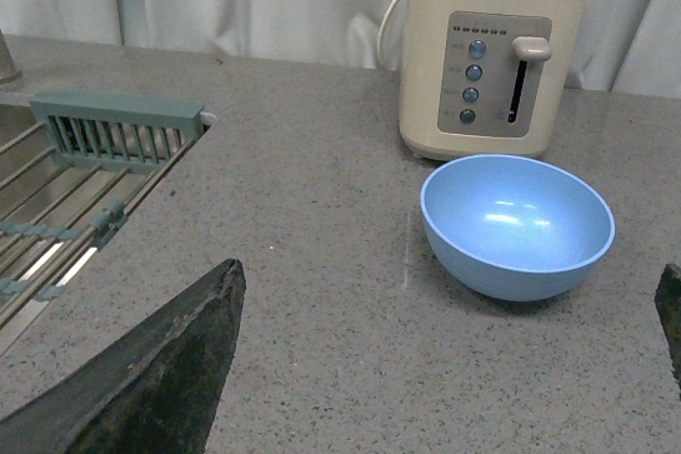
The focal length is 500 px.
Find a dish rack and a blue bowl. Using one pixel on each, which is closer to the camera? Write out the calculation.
Dish rack: at (95, 150), depth ≈ 61.1 cm
Blue bowl: at (515, 225), depth ≈ 41.6 cm
Comparison: 41.6 < 61.1
Closer: blue bowl
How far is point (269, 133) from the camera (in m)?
0.548
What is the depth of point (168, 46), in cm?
74.5
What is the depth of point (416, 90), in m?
0.458
